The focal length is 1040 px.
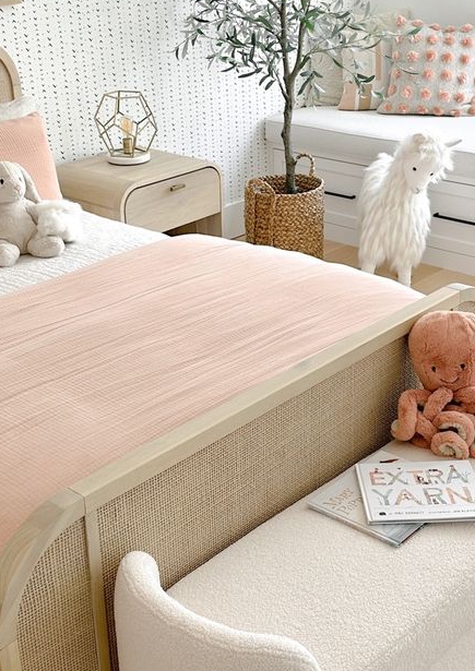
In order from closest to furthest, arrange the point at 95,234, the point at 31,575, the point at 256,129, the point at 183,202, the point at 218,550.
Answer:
the point at 31,575 → the point at 218,550 → the point at 95,234 → the point at 183,202 → the point at 256,129

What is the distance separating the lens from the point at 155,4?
158 inches

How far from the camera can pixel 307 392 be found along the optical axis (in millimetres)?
2061

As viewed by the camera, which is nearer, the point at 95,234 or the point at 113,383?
the point at 113,383

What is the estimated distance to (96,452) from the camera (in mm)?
1835

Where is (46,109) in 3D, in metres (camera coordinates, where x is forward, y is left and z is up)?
(3.74, 0.68, 0.80)

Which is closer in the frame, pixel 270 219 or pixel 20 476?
pixel 20 476

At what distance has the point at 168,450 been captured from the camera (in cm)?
174

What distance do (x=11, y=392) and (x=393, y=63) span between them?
3069 mm

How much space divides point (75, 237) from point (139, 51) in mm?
1253

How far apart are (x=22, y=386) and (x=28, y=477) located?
1.15ft

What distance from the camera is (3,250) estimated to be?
2902 mm

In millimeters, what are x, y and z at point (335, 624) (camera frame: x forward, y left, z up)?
(1701, -163, -479)

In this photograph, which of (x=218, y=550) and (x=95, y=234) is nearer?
(x=218, y=550)

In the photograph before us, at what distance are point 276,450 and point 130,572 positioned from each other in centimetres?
47

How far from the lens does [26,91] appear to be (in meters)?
3.65

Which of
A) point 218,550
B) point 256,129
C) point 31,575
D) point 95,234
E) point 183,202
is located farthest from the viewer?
point 256,129

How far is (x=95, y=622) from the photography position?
173 centimetres

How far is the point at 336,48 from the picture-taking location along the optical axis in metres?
4.06

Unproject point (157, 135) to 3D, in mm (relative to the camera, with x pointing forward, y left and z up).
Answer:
(4229, 319, 801)

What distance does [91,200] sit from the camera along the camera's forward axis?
11.8 feet

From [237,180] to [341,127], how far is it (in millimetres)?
520

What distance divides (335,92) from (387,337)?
295cm
